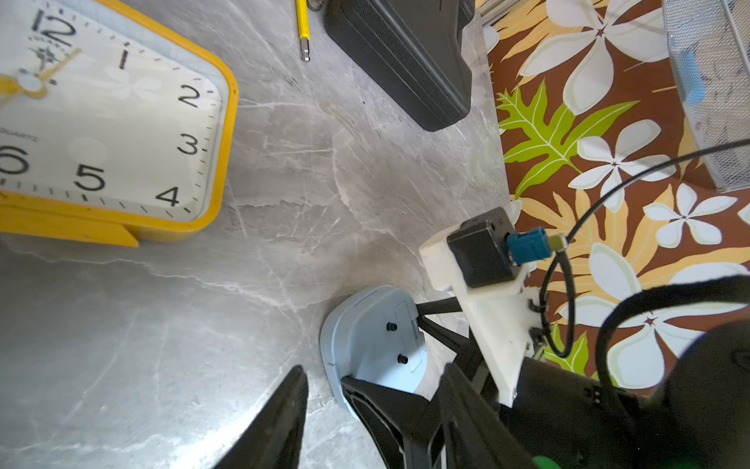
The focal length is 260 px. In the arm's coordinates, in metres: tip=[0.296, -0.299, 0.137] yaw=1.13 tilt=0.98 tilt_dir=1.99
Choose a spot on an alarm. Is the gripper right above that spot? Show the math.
Alarm: pixel (365, 324)
Going straight down, the gripper lands at: (247, 339)
Offset right in the picture ≈ 0.074 m
Offset up in the picture ≈ 0.006 m
Picture right, in the arm's axes = (cos(yaw), sin(yaw)) = (cos(1.13), sin(1.13)) = (0.427, 0.904)
Picture up, in the arm's axes = (-sin(yaw), cos(yaw)) = (-0.904, 0.427)
Move = offset right * picture right + offset up * picture up = 0.074 * (0.427, 0.904) + 0.006 * (-0.904, 0.427) = (0.026, 0.069) m
Target = tip + move = (0.296, -0.299) + (0.026, 0.069) = (0.322, -0.230) m
Distance to move = sqrt(0.026^2 + 0.069^2) = 0.074 m
Lined up (within 0.02 m)? 0.074 >= 0.02, so no
